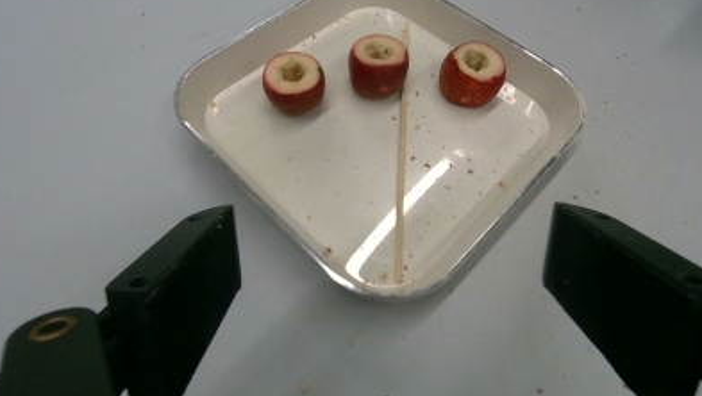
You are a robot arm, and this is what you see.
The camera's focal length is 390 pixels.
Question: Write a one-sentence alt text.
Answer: Three hollowed red fruits and a thin wooden stick sit in a shallow pale tray between two dark gripper fingers.

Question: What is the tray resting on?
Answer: A pale, flat surface

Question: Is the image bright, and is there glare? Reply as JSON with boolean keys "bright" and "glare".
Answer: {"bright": true, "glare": true}

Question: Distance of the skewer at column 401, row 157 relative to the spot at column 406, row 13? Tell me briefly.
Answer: I'd say 4.0 inches.

